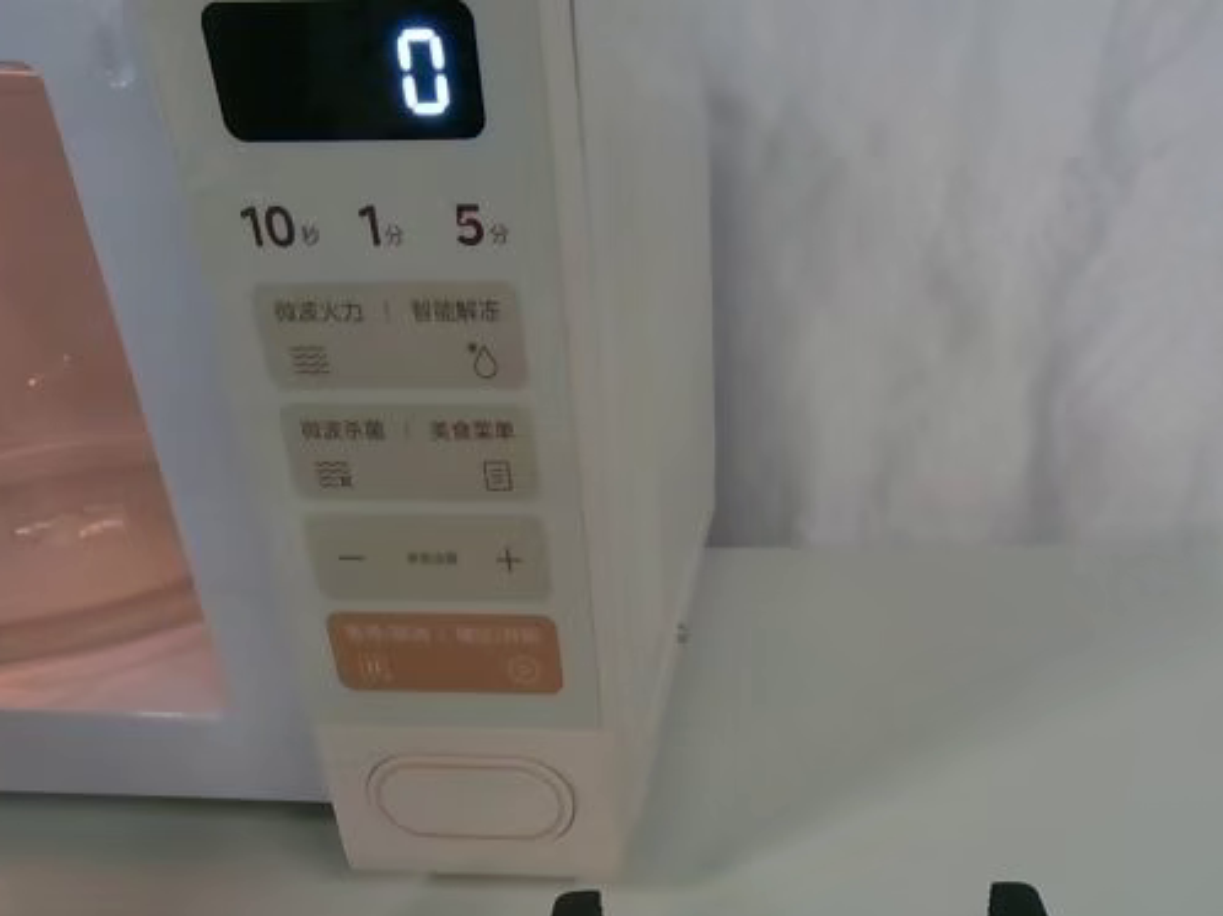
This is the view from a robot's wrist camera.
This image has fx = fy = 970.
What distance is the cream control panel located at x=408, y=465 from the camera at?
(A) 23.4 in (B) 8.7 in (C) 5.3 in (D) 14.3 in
B
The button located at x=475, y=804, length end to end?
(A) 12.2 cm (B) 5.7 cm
B
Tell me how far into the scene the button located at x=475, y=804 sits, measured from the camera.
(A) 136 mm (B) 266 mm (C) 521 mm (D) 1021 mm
B
